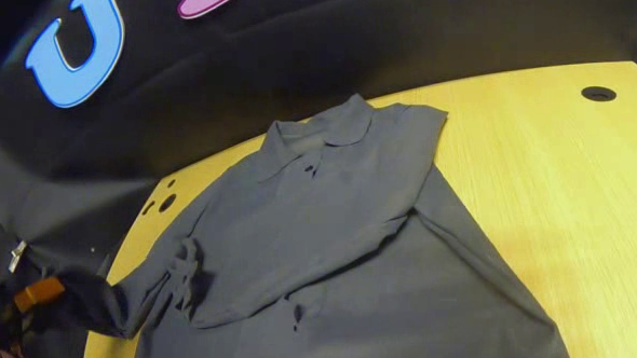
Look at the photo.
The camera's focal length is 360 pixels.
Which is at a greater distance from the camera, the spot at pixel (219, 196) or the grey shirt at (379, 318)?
the spot at pixel (219, 196)
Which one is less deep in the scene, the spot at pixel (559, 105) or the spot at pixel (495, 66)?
the spot at pixel (559, 105)
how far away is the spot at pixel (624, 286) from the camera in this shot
17.6 cm
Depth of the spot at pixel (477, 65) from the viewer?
53.5 cm
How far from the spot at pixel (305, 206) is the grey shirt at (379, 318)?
21.4 cm
